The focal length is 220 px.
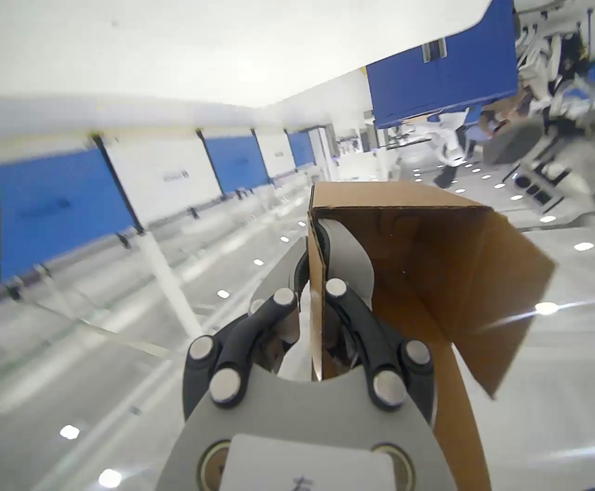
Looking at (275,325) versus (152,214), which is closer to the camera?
(275,325)

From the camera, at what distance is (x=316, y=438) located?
49 millimetres

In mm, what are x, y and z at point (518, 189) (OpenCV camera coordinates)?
(280, -63, 288)

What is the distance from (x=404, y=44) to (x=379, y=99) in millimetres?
708

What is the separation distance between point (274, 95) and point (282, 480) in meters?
0.749

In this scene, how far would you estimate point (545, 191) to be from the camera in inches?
10.61

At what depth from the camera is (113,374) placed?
11.654 ft

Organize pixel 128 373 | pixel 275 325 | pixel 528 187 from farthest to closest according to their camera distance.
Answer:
1. pixel 128 373
2. pixel 528 187
3. pixel 275 325

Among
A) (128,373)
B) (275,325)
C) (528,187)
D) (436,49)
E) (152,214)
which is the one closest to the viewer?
(275,325)

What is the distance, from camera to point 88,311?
3670mm

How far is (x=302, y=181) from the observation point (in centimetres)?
664.6

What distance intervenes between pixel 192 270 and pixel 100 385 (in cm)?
241.3

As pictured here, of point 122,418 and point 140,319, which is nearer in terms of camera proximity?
point 122,418

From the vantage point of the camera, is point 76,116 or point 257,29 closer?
point 257,29

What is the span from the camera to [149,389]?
3573mm

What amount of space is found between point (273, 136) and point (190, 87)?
5.601 metres

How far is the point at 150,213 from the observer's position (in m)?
2.919

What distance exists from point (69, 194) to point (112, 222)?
0.483 m

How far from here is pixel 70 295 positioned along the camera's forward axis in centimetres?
344.7

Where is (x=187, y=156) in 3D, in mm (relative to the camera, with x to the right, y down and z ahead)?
(-1909, -1302, 3517)

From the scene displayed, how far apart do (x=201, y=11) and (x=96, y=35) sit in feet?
0.387

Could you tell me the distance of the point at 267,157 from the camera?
537.5cm

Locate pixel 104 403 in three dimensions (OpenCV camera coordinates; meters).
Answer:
(-3.237, 2.670, 3.215)
